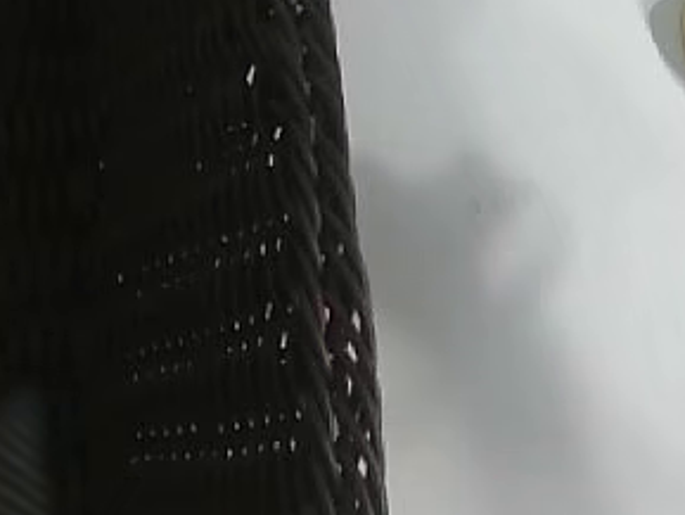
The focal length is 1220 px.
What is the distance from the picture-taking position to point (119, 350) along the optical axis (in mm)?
344

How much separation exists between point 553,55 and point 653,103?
0.136ft

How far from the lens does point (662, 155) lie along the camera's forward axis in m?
0.43

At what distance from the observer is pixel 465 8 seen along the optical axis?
416 millimetres

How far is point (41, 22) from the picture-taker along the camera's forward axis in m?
0.37

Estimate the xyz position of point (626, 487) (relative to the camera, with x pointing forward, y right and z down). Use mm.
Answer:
(393, 91, 73)

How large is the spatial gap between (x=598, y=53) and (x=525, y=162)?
0.05 metres

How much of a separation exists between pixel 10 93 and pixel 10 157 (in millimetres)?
20

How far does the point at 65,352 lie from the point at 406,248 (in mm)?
110

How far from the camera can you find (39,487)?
0.12m

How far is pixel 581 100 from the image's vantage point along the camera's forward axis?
422 millimetres

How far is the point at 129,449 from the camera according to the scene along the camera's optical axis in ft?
1.10

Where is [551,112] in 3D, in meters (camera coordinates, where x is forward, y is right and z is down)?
(0.417, 0.072, -0.050)

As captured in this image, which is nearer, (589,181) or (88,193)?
(88,193)

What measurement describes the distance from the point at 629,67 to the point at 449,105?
0.246ft

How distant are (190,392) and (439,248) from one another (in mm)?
110

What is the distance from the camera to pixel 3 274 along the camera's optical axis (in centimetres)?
34.1

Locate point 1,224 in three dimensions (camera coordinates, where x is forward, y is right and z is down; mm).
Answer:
(345, -94, -9)

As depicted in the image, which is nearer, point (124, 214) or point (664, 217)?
point (124, 214)

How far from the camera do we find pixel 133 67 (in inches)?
13.89
